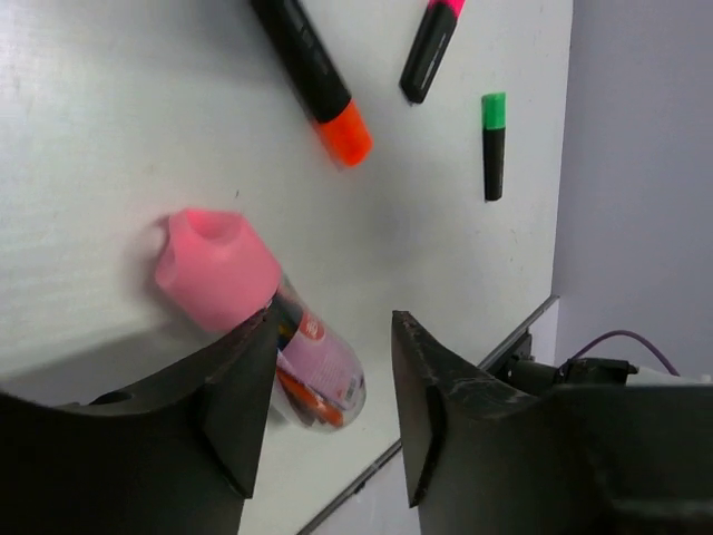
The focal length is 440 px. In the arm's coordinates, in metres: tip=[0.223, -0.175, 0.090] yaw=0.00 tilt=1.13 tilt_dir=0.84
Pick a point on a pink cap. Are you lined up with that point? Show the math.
Pink cap: at (218, 272)
Where the gripper would land if lowered vertically: (258, 307)
Error right in the image ~ -0.015 m
Error up in the image ~ 0.015 m
Image right, in the arm's axes = (cos(yaw), sin(yaw)) = (cos(0.00), sin(0.00)) = (1.000, 0.000)
Image up, in the arm's axes = (-sin(yaw), cos(yaw)) = (0.000, 1.000)
Move = error right * image right + error up * image up = -0.015 * (1.000, 0.000) + 0.015 * (0.000, 1.000) = (-0.015, 0.015) m
New position = tip + move = (0.223, -0.175) + (-0.015, 0.015) = (0.208, -0.160) m
Distance to move = sqrt((-0.015)**2 + 0.015**2) = 0.021 m
Lined up (within 0.02 m)? 0.021 >= 0.02, so no
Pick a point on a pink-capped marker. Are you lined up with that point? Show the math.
Pink-capped marker: at (439, 21)
Where the gripper would land if lowered vertically: (258, 307)
Error right in the image ~ 0.193 m
Error up in the image ~ 0.170 m
Image right, in the arm's axes = (cos(yaw), sin(yaw)) = (cos(0.00), sin(0.00)) = (1.000, 0.000)
Image up, in the arm's axes = (-sin(yaw), cos(yaw)) = (0.000, 1.000)
Move = error right * image right + error up * image up = 0.193 * (1.000, 0.000) + 0.170 * (0.000, 1.000) = (0.193, 0.170) m
New position = tip + move = (0.223, -0.175) + (0.193, 0.170) = (0.416, -0.005) m
Distance to move = sqrt(0.193**2 + 0.170**2) = 0.257 m
Lined up (within 0.02 m)? 0.257 >= 0.02, so no
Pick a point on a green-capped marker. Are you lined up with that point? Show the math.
Green-capped marker: at (494, 103)
Where the gripper would land if lowered vertically: (258, 307)
Error right in the image ~ 0.320 m
Error up in the image ~ 0.138 m
Image right, in the arm's axes = (cos(yaw), sin(yaw)) = (cos(0.00), sin(0.00)) = (1.000, 0.000)
Image up, in the arm's axes = (-sin(yaw), cos(yaw)) = (0.000, 1.000)
Move = error right * image right + error up * image up = 0.320 * (1.000, 0.000) + 0.138 * (0.000, 1.000) = (0.320, 0.138) m
New position = tip + move = (0.223, -0.175) + (0.320, 0.138) = (0.543, -0.037) m
Distance to move = sqrt(0.320**2 + 0.138**2) = 0.348 m
Lined up (within 0.02 m)? 0.348 >= 0.02, so no
